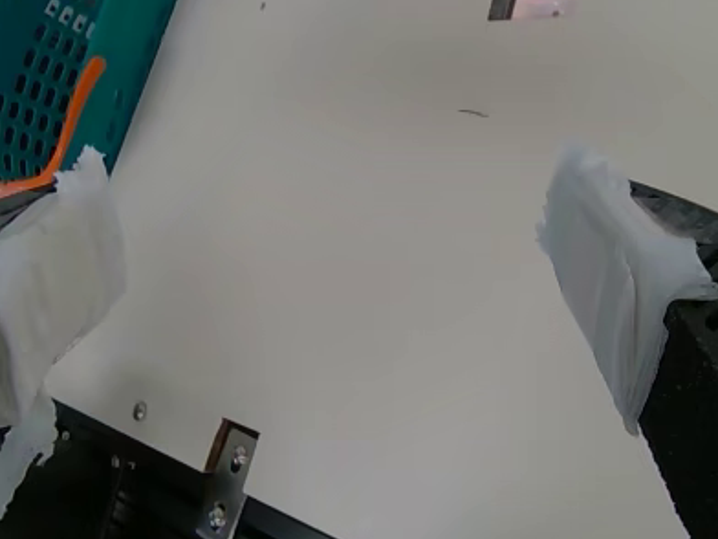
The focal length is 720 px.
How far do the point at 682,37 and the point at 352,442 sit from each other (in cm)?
31.8

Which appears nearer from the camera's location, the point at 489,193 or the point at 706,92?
the point at 706,92

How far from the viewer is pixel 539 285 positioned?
0.421 meters

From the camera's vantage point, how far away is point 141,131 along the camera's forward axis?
67.8cm

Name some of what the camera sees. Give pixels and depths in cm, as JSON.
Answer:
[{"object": "teal basket", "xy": [136, 39], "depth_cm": 67.7}]

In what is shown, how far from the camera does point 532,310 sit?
42.0 cm

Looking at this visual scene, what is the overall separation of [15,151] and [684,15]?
70.6 cm

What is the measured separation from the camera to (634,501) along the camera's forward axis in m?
0.366

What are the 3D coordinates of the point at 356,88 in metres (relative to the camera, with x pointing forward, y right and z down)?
(0.540, -0.002, -0.138)

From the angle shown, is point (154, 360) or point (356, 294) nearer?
point (356, 294)

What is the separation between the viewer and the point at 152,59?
2.288 ft

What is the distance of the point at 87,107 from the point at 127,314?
0.190 meters

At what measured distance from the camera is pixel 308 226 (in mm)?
531

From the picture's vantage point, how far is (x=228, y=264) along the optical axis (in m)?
0.567

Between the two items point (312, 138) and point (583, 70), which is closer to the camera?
point (583, 70)

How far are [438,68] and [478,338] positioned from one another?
195 millimetres

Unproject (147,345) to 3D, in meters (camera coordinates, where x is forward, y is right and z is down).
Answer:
(0.595, -0.171, 0.061)

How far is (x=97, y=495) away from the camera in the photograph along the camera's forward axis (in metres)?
0.574
